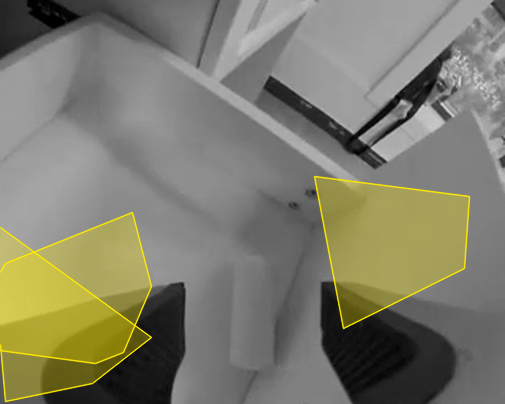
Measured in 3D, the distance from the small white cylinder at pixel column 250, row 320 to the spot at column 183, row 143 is 17.9 cm.
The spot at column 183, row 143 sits 23.4 cm from the camera.
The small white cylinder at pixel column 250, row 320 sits 19.6 cm from the camera.
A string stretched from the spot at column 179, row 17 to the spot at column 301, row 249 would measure 24.9 cm.
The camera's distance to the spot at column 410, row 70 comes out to 77.5 cm.
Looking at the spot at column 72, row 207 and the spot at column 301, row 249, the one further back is the spot at column 301, row 249.
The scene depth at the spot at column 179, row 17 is 15.7 cm.
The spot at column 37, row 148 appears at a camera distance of 17.2 cm.
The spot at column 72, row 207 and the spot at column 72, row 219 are 1.1 cm apart.
